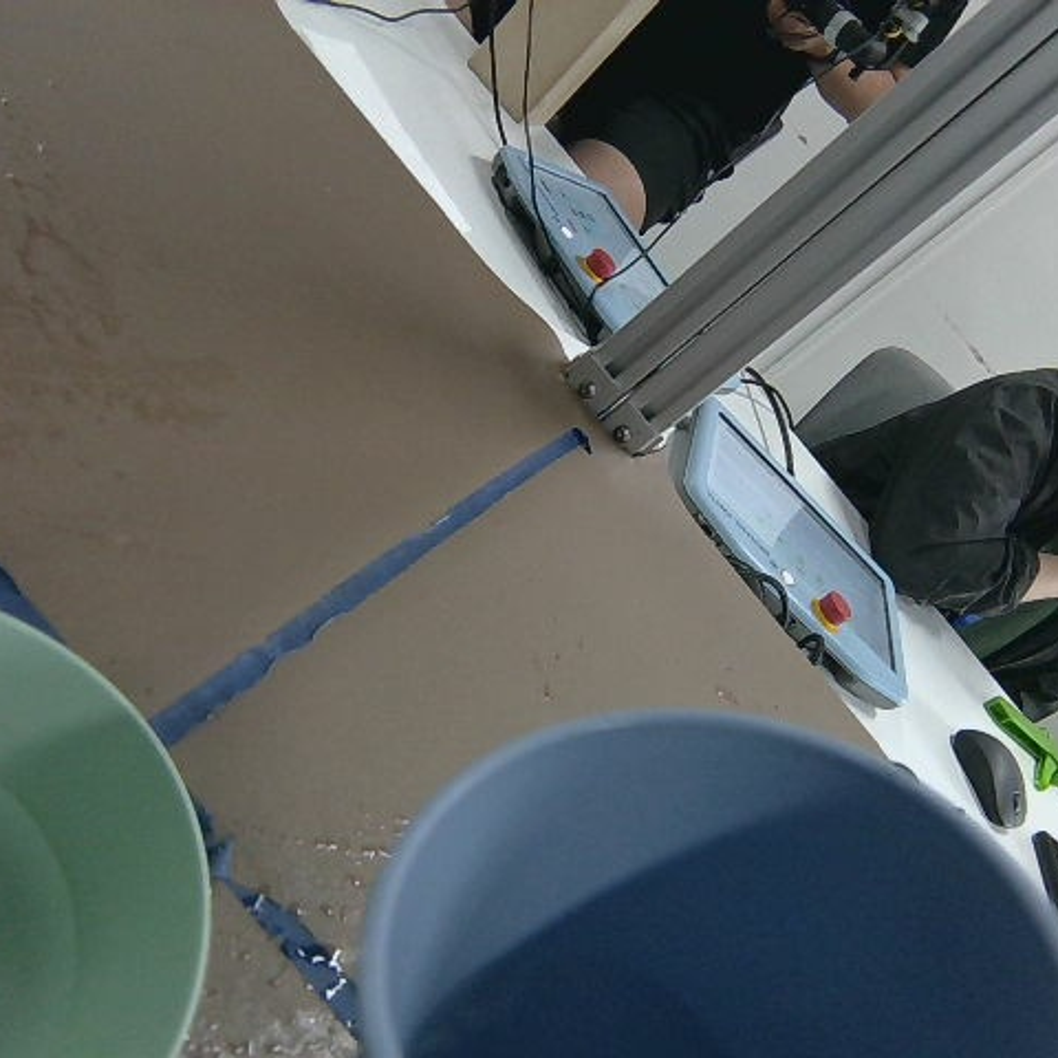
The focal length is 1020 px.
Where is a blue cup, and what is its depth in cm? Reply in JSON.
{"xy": [638, 882], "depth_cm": 16.4}
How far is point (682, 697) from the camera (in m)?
0.491
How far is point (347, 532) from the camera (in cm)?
38.2
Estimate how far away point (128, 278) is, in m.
0.374
